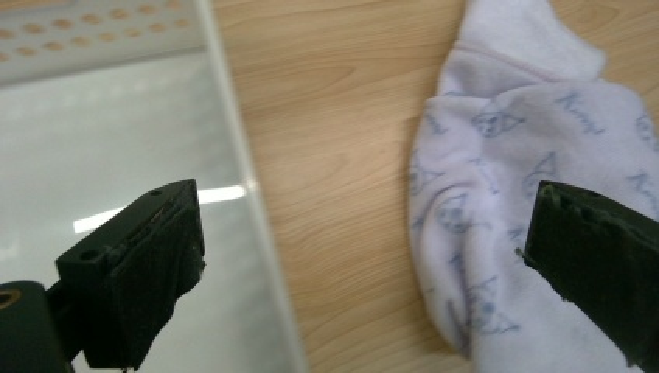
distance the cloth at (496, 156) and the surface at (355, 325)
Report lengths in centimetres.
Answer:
Around 13.5 cm
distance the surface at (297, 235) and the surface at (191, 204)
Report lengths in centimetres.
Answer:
Around 13.5 cm
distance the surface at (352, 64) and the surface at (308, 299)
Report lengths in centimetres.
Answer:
Around 16.2 cm
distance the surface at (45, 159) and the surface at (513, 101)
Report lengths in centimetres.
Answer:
Around 28.6 cm
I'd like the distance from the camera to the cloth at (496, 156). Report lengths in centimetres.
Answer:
Around 20.4 cm
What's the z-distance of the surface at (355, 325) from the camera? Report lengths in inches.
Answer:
Around 8.2 in
